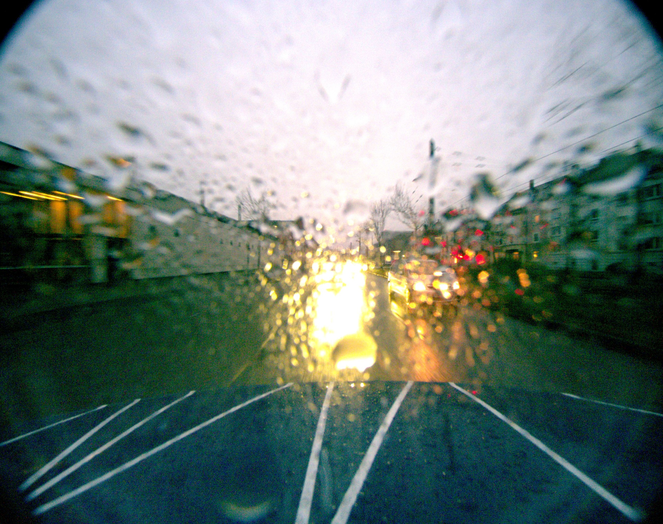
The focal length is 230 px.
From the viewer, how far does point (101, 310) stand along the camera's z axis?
7.10 metres

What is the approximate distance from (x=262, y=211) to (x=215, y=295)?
7.59 metres

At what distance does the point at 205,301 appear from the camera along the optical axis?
911 cm

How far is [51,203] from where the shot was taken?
11.9 meters

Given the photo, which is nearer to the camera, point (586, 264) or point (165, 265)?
point (165, 265)

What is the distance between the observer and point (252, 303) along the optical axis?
30.1ft

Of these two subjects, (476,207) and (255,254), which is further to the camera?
(255,254)

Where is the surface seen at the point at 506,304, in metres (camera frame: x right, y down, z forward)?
(5.73, 1.32, 7.69)

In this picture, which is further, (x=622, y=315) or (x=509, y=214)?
(x=509, y=214)

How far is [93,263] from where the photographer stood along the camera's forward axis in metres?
11.8

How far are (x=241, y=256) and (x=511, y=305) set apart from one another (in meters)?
29.0

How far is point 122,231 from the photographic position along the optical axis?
14119 mm

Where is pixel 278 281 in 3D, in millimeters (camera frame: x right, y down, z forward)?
(-4434, 1340, 18920)

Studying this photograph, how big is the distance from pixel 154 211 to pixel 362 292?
1494cm

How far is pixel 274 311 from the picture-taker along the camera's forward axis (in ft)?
25.3

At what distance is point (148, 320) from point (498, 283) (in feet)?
57.6

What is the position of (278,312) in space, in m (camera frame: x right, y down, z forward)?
(-1.79, 1.58, 7.74)

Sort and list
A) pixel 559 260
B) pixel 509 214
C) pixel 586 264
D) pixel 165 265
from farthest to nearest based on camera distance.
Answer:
pixel 509 214 > pixel 559 260 > pixel 586 264 > pixel 165 265

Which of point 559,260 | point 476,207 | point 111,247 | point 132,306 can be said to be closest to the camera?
point 132,306

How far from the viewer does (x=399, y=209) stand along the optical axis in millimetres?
15853

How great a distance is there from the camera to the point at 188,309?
762 centimetres

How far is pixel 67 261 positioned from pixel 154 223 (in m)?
5.04

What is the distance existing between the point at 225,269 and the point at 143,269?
36.2ft
